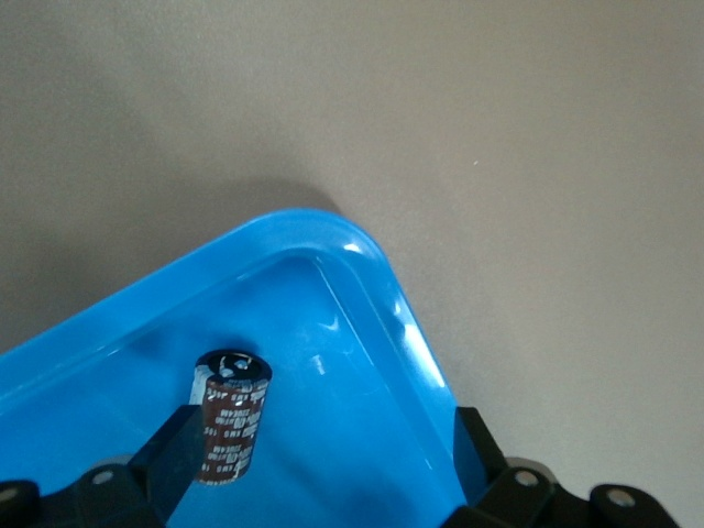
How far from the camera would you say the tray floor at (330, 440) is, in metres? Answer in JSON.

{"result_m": 0.207}

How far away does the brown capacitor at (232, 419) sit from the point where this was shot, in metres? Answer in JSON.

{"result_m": 0.160}

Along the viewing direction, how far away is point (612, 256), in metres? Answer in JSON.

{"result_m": 0.215}

